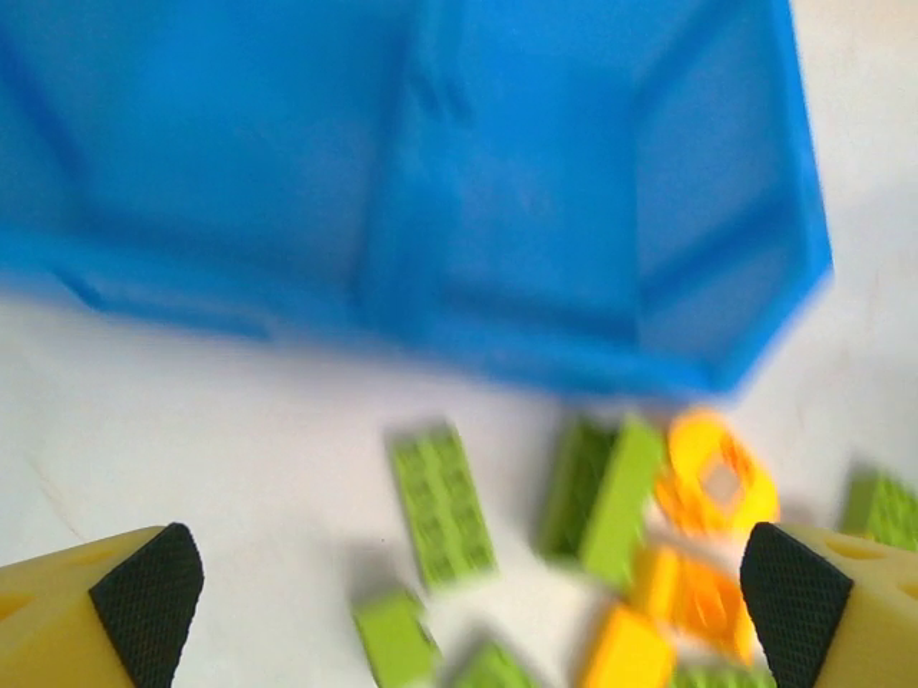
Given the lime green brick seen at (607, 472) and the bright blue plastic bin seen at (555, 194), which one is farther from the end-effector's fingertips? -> the bright blue plastic bin
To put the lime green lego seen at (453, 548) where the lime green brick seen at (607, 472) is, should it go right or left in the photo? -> right
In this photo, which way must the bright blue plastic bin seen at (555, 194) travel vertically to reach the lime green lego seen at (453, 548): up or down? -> down
